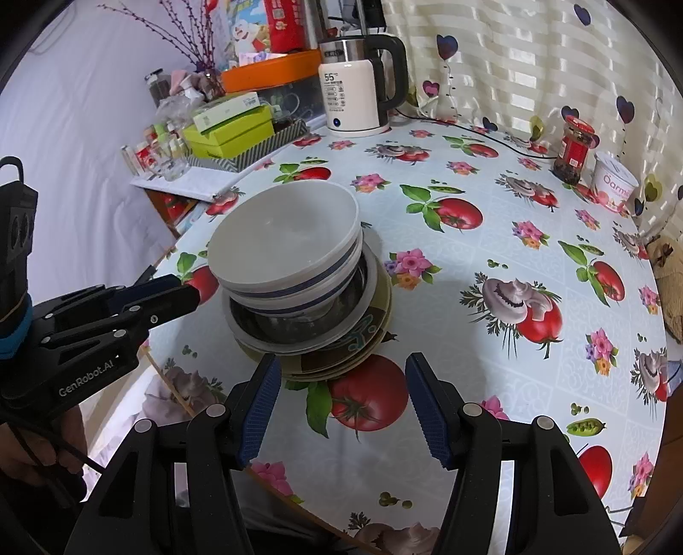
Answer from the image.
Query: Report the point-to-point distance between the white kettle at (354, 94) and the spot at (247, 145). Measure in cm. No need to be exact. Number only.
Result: 26
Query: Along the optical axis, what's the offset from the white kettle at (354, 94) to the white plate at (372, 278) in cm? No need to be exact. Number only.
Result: -23
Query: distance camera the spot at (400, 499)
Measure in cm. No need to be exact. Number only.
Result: 15
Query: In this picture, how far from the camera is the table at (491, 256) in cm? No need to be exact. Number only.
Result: 26
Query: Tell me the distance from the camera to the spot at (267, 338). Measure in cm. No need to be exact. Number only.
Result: 19
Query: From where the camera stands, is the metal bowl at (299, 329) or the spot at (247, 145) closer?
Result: metal bowl at (299, 329)
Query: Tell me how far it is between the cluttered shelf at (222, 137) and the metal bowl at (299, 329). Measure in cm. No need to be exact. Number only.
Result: 50
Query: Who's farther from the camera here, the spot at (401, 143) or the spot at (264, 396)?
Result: spot at (401, 143)
